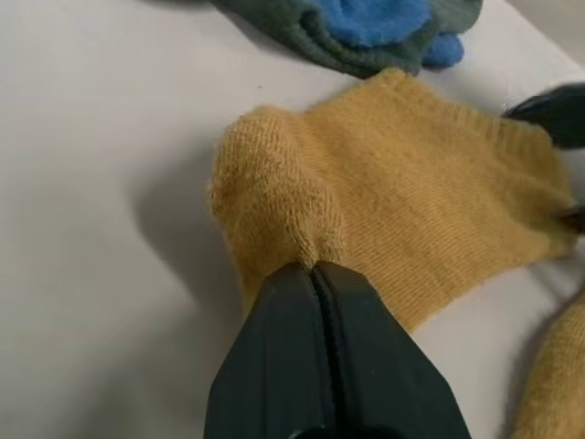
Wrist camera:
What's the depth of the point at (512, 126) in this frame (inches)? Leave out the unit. 8.0
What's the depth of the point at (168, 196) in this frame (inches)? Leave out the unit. 4.8
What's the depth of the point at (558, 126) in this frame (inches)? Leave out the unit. 8.7
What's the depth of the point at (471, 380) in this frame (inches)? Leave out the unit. 4.9
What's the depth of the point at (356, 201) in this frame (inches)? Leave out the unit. 5.7
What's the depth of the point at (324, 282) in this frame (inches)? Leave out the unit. 3.4
